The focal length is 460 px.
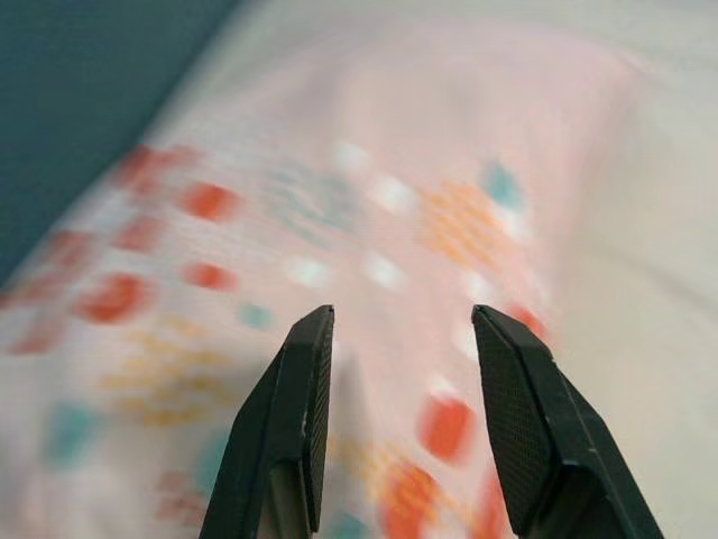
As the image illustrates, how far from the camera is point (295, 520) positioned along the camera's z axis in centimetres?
7.5

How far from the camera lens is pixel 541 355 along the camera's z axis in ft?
0.289

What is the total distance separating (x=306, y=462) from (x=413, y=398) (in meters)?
0.157

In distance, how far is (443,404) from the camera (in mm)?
226

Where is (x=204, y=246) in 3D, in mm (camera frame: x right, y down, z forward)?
(-91, -10, 264)

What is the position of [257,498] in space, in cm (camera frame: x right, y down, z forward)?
(-1.5, 3.3, 6.4)

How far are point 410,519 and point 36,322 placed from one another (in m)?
0.215

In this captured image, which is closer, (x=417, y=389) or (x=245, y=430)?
(x=245, y=430)

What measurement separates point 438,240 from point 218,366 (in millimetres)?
138

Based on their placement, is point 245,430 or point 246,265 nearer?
point 245,430

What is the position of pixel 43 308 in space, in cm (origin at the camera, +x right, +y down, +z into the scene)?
(-17.0, 2.4, 24.0)

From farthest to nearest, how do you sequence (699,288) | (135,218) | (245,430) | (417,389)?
(699,288)
(135,218)
(417,389)
(245,430)

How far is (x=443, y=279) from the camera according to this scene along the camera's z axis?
0.253 m

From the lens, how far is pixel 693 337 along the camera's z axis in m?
0.367

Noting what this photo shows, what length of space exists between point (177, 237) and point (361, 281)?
11.5 cm

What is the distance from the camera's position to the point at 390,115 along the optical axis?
301 mm

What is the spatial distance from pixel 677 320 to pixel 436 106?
0.896 ft

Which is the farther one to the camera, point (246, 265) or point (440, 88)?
point (440, 88)

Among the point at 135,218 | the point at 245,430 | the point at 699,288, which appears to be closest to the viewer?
the point at 245,430

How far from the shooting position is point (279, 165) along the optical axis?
0.290 meters

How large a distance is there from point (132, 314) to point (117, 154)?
126 millimetres

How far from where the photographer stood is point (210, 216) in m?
0.276

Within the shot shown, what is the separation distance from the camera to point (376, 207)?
267mm
